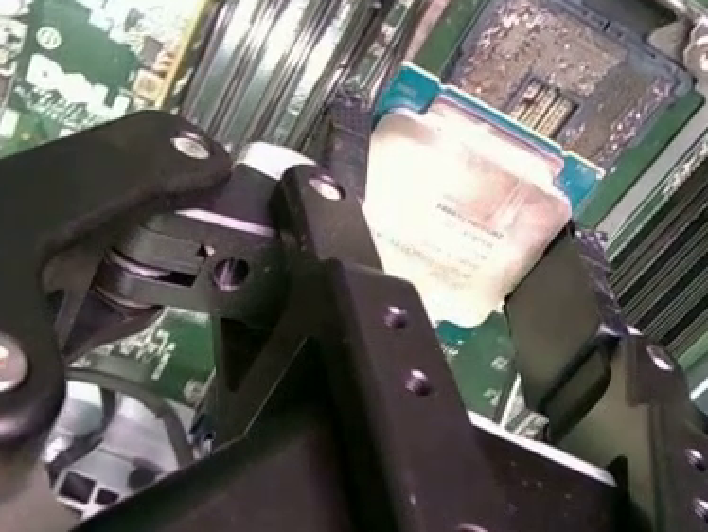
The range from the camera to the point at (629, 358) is 115mm.
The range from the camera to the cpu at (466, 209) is 146mm.
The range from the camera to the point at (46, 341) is 67mm.
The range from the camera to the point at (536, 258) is 152mm.
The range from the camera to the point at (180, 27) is 177mm.
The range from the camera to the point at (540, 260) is 152mm.
